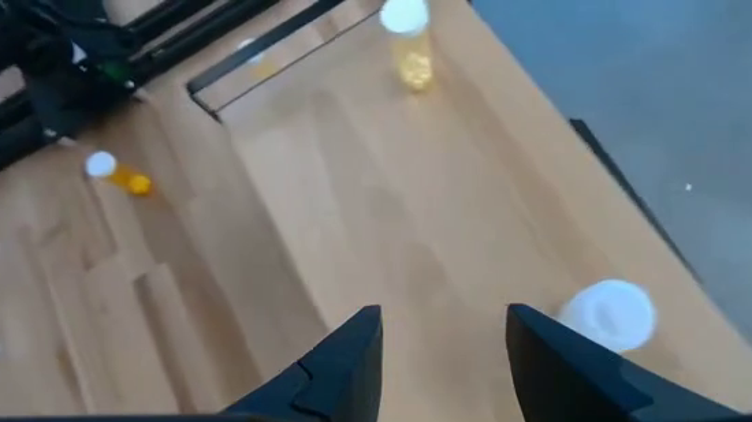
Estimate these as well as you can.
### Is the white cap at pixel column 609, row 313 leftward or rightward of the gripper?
Right

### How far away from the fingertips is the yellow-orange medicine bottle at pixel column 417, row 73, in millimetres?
Approx. 229mm

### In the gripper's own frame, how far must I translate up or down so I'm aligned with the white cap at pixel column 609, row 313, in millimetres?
39mm down

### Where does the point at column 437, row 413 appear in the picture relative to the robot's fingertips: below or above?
Below

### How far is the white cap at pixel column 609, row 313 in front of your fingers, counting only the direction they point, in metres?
Approx. 0.073m

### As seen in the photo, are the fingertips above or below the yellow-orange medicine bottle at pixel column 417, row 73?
Below

